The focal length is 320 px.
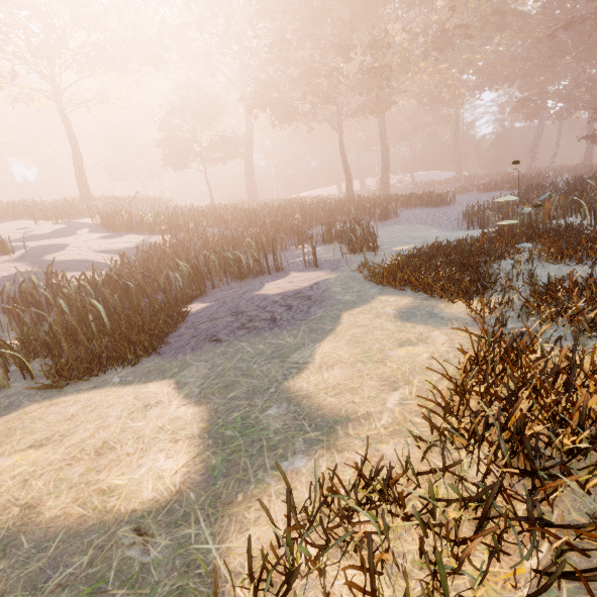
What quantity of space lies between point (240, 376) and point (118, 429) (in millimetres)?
1622

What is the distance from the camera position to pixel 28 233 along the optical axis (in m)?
20.4

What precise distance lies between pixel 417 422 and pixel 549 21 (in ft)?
177

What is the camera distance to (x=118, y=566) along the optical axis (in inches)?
91.6

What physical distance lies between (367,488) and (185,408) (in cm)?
268

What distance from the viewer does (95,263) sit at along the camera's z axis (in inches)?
602

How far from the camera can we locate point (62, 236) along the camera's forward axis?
19528mm

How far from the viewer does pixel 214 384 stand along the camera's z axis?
4.65m

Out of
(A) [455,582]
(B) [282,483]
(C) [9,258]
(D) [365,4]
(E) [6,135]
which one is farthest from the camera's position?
(E) [6,135]

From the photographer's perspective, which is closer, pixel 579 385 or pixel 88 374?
pixel 579 385

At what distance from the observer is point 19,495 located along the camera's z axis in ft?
10.5

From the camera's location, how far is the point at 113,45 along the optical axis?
27036mm

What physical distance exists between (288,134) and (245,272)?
53.3 metres

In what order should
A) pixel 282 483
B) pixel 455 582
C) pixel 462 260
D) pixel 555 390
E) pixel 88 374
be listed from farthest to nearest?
1. pixel 462 260
2. pixel 88 374
3. pixel 555 390
4. pixel 282 483
5. pixel 455 582

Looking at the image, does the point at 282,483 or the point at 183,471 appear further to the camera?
the point at 183,471

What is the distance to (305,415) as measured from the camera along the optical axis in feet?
11.8

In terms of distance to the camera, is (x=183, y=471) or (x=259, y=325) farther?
(x=259, y=325)

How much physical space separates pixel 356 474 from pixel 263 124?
7220 centimetres

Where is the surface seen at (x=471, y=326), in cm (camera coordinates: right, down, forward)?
(278, 46, 511)

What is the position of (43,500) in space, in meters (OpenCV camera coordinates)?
(-2.40, 1.91, 3.08)

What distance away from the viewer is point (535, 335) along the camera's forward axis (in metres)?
4.18

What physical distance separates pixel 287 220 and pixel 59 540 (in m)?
20.8

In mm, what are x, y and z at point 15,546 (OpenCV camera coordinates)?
(-2291, 2021, 2645)
